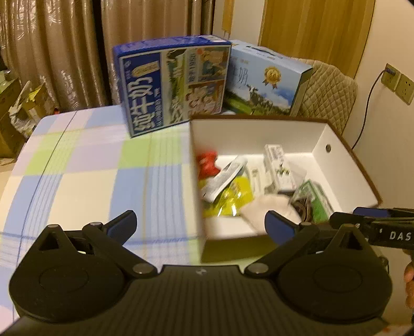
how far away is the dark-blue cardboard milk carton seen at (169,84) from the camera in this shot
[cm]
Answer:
43.2 centimeters
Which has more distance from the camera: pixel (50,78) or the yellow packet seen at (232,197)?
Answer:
pixel (50,78)
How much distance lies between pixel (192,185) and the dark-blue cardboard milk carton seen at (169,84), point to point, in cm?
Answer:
24.1 centimeters
